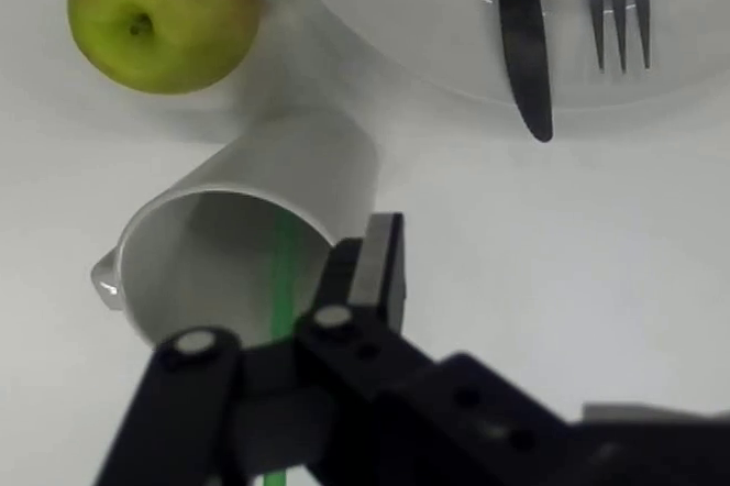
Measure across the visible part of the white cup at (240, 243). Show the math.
Physical span ≈ 12.7 cm
Edge pixels: (136, 330), (368, 138)
Apparent span = √((368 - 136)² + (330 - 138)²) = 301 px
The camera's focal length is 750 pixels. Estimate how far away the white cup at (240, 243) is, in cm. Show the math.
Depth = focal length × physical span / apparent span = 750 × 12.7 / 301 = 31.6 cm
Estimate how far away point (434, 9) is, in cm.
31.1
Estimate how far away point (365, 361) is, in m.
0.106
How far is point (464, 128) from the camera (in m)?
0.348
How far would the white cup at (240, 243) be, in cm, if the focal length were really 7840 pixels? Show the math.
Depth = focal length × physical span / apparent span = 7840 × 12.7 / 301 = 330.8 cm
